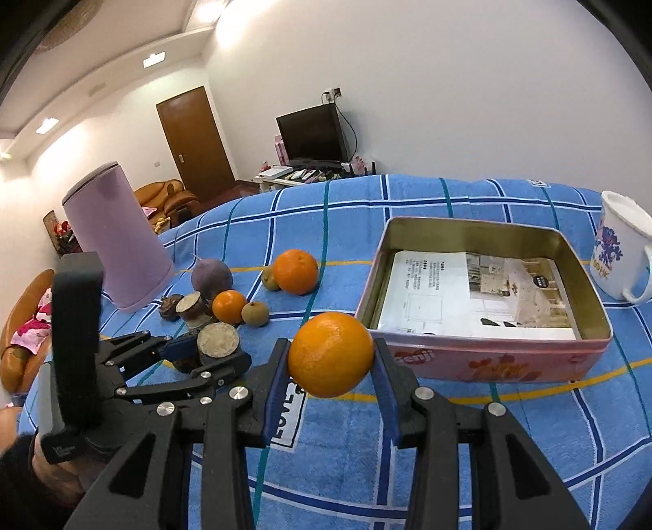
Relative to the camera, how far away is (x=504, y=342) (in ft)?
0.391

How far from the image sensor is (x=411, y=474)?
0.110 m

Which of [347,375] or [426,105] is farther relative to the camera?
[426,105]

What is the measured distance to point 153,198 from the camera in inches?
115.87

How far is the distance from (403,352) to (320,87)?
6.670ft

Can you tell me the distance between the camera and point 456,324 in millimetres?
190

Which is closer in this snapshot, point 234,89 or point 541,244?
point 541,244

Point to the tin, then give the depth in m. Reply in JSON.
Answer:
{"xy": [481, 359], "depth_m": 0.132}

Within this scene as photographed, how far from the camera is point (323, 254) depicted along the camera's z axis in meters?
0.305

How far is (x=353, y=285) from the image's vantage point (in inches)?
10.18

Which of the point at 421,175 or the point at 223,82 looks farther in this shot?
the point at 223,82

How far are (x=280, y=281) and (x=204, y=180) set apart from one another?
449.5cm

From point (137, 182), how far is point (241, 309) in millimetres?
4457

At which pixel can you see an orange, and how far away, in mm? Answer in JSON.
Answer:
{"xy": [331, 354], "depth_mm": 99}

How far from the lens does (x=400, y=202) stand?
293 millimetres

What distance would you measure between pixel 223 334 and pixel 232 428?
0.475 feet

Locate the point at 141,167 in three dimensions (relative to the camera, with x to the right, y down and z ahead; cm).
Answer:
(-309.9, -187.0, 294.7)

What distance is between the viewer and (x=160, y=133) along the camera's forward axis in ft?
9.551

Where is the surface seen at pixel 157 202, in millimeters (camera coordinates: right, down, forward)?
(-2505, -1146, 2891)
